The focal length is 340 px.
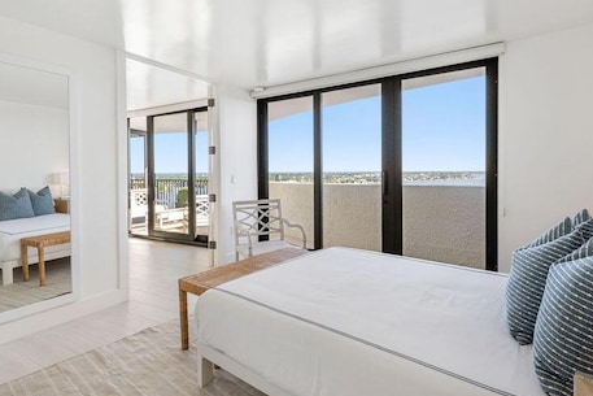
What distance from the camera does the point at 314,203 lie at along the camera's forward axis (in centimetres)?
457

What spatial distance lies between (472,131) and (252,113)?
2.88 meters

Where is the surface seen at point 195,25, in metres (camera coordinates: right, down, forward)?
(-0.79, -1.35, 2.58)

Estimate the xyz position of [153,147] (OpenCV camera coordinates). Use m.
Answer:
(-2.56, -0.93, 6.06)

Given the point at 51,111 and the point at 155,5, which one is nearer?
the point at 155,5

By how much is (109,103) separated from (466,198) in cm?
364

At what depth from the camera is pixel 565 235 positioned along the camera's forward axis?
1559 millimetres

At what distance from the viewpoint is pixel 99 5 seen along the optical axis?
222cm

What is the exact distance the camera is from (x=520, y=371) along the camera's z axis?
1.14m

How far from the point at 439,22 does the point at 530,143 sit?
52.8 inches

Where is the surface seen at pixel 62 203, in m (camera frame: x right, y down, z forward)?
(-1.97, 0.03, 2.87)

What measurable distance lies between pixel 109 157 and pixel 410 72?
313 cm

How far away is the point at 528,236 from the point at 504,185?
487 mm

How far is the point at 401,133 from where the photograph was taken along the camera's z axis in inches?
149

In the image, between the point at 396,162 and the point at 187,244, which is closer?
the point at 396,162

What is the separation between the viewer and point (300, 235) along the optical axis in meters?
4.97

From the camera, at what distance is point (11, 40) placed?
2.44 metres

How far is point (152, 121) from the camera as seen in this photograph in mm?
6004

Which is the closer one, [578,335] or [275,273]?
[578,335]

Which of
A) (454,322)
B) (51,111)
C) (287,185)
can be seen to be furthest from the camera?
(287,185)

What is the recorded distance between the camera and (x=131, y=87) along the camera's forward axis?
447 centimetres

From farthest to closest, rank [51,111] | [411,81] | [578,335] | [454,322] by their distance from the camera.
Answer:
1. [411,81]
2. [51,111]
3. [454,322]
4. [578,335]

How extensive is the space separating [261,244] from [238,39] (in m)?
2.25
